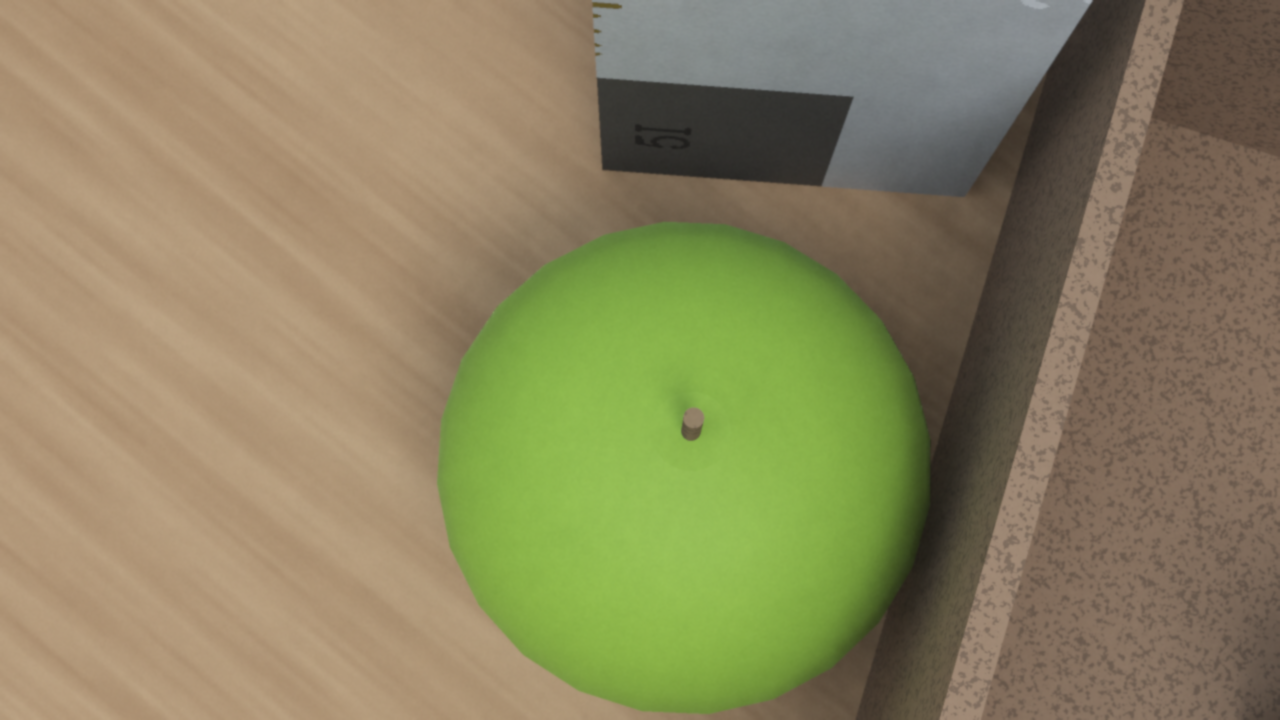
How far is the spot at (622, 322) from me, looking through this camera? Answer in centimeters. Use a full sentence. The spot at (622, 322) is at a depth of 22.1 cm.
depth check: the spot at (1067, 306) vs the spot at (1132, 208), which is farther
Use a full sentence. As for the spot at (1067, 306) and the spot at (1132, 208), the farther away is the spot at (1132, 208).
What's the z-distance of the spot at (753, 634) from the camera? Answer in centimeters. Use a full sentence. Relative to the camera, the spot at (753, 634) sits at a depth of 21.9 cm.
